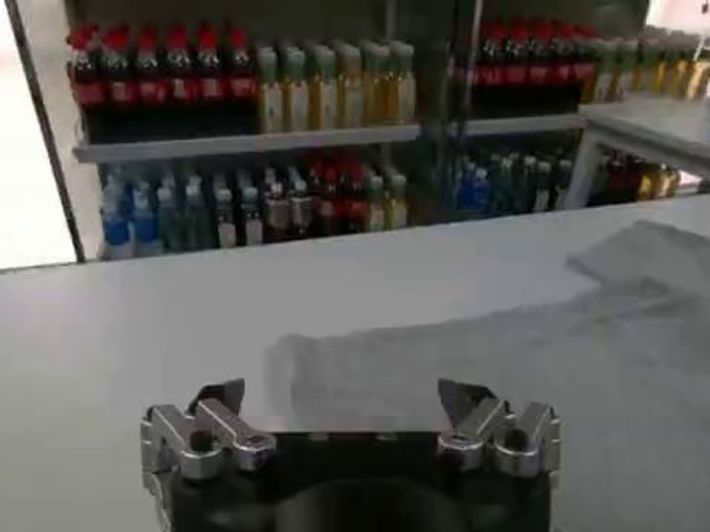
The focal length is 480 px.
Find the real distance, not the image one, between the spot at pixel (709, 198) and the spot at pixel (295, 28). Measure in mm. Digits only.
1159
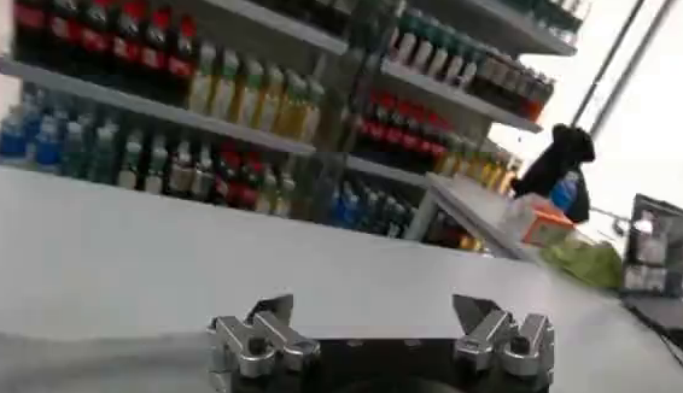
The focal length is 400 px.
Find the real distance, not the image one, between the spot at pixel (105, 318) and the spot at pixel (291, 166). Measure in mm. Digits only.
1239
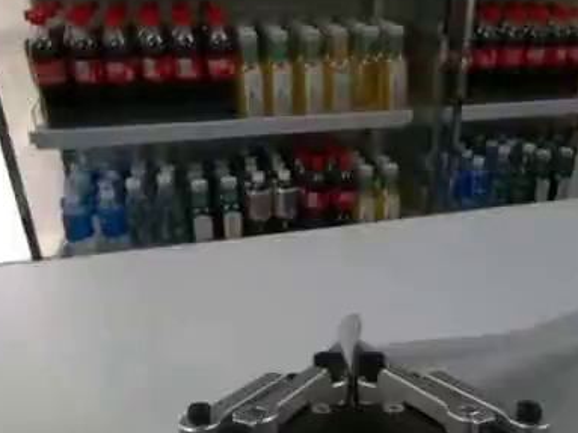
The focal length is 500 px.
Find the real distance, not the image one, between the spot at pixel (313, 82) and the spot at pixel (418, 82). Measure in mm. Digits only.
264
